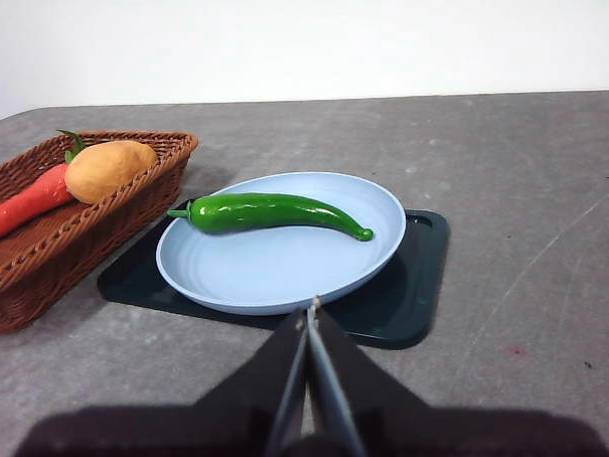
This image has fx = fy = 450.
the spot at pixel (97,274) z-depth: 393 mm.
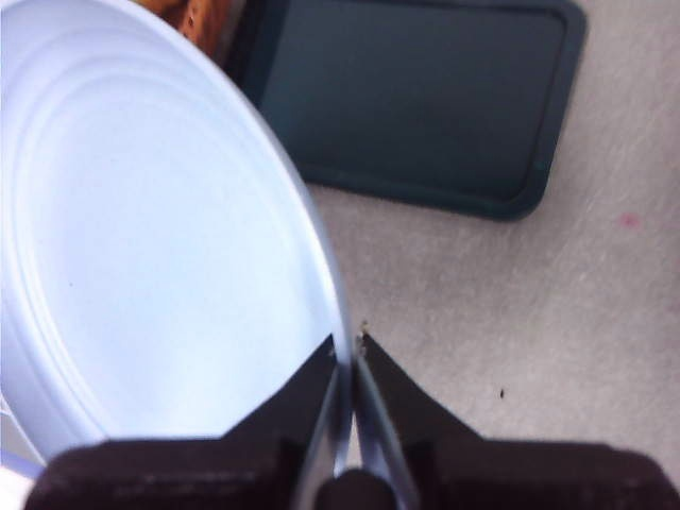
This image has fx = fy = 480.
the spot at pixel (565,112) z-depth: 324 mm.
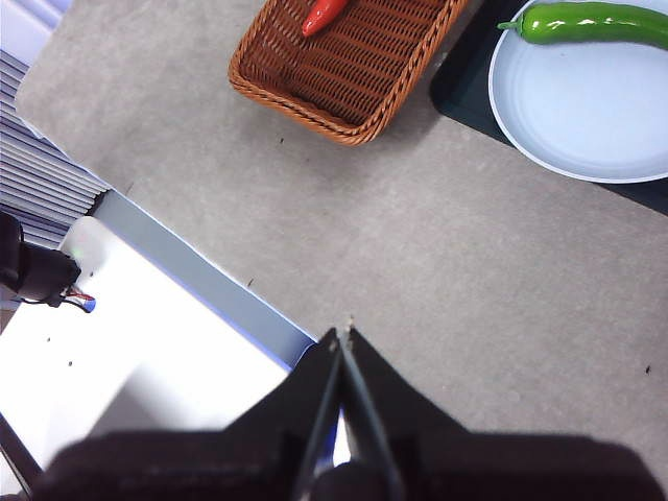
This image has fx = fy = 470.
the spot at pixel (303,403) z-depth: 88 mm.
